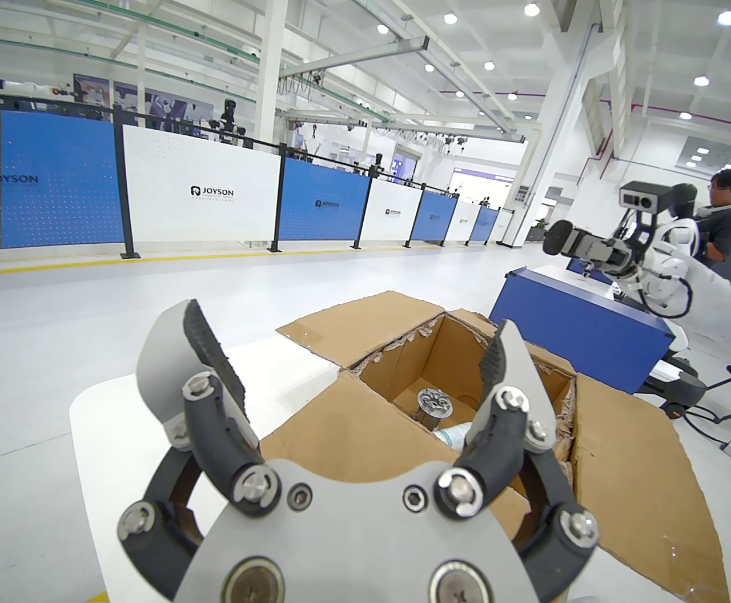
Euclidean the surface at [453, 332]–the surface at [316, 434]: 0.3 meters
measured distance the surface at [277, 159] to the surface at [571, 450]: 3.3 meters
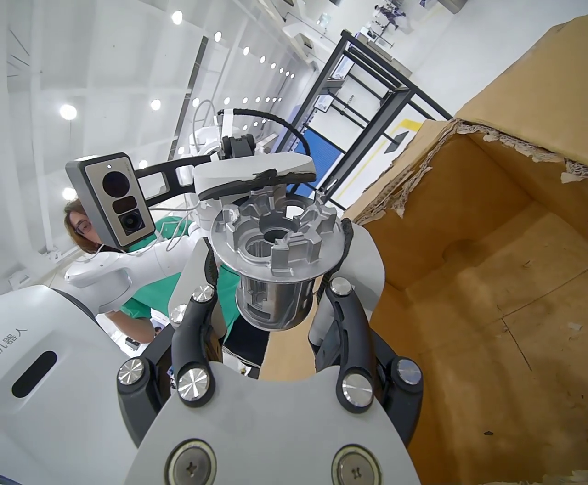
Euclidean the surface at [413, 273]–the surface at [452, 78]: 2.9 meters
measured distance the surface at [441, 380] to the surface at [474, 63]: 2.9 meters
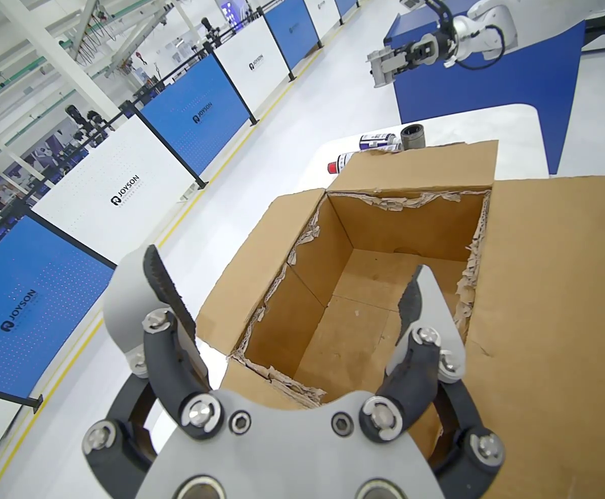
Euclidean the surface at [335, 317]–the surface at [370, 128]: 2.2 meters
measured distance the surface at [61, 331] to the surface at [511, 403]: 3.1 meters
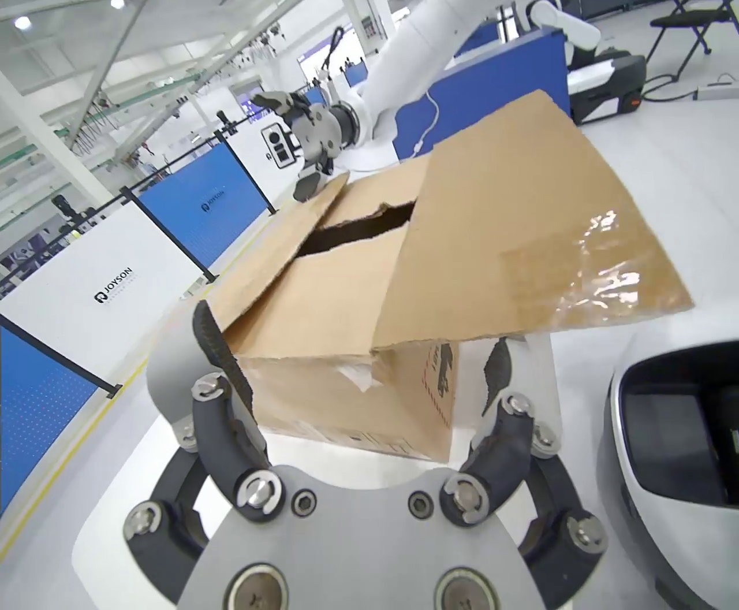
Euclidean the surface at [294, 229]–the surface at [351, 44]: 9.2 meters
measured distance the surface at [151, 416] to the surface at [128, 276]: 1.4 meters
